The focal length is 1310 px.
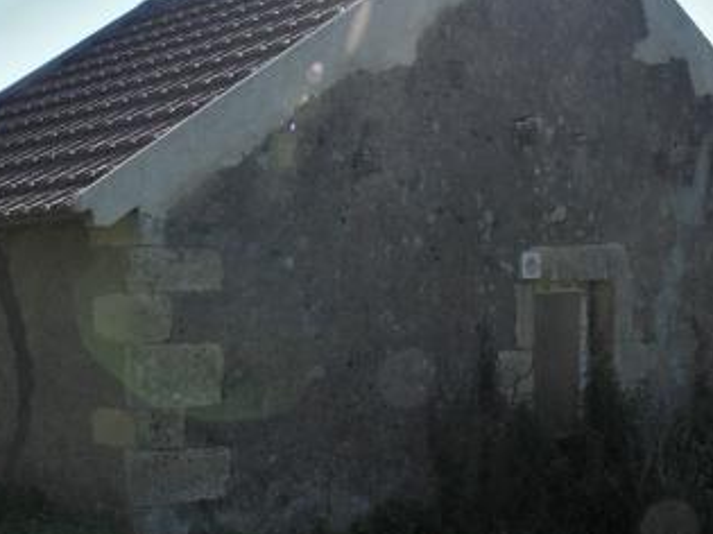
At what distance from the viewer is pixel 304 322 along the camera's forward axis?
7.06 metres

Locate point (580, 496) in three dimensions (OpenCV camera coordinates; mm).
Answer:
(1252, 1293, 7534)

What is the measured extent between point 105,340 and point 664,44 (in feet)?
15.3

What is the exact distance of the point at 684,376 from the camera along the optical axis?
9317 millimetres

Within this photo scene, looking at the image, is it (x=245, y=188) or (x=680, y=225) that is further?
(x=680, y=225)

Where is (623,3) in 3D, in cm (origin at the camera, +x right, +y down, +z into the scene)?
(177, -176, 894)

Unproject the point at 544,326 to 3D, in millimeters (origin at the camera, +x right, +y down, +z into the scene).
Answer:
(1286, 413, 9206)

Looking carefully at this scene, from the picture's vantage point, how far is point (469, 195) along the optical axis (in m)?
7.90

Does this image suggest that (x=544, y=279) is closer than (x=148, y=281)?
No

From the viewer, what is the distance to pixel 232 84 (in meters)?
6.98

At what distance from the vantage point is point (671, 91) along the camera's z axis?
926 cm

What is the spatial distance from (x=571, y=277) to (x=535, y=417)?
982 mm

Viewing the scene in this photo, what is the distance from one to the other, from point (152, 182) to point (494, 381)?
2.60 meters

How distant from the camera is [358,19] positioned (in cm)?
725

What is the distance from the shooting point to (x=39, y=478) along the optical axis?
23.2 ft

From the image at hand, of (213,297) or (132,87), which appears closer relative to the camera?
(213,297)

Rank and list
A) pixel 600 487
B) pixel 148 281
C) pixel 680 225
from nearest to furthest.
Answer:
pixel 148 281
pixel 600 487
pixel 680 225

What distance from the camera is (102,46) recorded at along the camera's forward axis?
10.3 meters

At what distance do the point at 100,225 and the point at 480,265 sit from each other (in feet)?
8.69

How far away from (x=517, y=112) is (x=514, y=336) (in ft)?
4.52

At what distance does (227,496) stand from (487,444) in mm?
1683

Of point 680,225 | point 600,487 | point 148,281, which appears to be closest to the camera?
point 148,281

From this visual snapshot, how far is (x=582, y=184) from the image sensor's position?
340 inches
